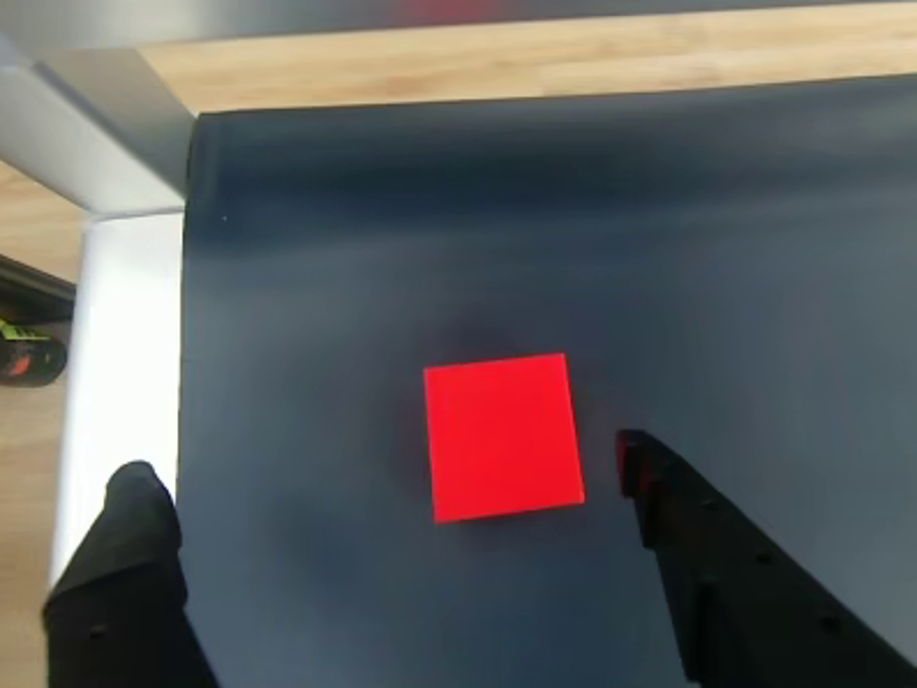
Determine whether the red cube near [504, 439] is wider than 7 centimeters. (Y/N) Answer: N
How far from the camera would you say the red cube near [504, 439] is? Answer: 11.5 centimeters
